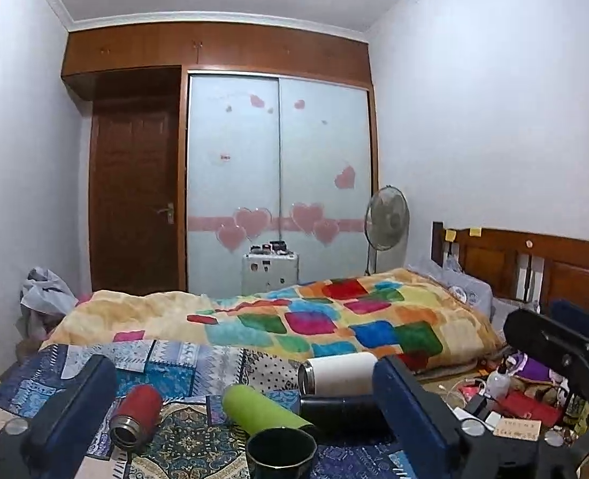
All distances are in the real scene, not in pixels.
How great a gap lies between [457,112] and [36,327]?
109.39 inches

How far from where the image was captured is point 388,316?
1.13 meters

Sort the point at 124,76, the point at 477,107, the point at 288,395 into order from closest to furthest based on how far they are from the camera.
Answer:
the point at 288,395 → the point at 477,107 → the point at 124,76

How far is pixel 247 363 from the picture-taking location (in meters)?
0.76

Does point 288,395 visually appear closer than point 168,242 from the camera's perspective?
Yes

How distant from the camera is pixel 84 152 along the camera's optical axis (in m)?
2.51

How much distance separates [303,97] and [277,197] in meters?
0.85

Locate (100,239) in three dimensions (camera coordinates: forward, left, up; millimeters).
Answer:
(2620, 1745, 26)

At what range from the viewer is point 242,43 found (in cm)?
226.5

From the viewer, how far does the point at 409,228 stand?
2.24m

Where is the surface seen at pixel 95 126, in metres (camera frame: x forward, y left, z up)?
(2.538, 1.805, 1.107)

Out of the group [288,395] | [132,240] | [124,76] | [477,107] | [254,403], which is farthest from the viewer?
[132,240]

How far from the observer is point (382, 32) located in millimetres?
2297

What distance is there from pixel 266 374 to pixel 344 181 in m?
2.04

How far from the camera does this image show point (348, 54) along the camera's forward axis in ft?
8.28

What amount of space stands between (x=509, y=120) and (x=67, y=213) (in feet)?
10.19

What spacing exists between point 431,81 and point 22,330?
2.98 metres

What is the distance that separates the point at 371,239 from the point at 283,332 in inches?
50.06

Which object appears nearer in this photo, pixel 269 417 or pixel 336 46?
pixel 269 417

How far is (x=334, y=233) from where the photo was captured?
8.445 ft

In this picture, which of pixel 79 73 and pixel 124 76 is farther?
pixel 124 76

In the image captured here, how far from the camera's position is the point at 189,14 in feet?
6.85

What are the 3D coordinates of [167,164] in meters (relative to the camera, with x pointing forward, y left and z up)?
(2.740, 1.112, 0.689)
